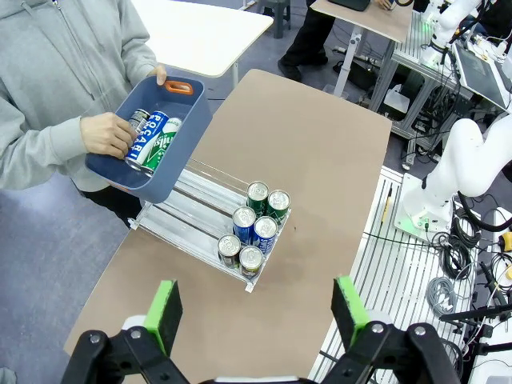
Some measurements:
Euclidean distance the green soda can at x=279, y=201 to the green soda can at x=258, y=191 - 5.5 cm.
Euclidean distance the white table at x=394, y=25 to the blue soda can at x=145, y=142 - 167.3 cm.
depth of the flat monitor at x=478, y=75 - 137.3 cm.
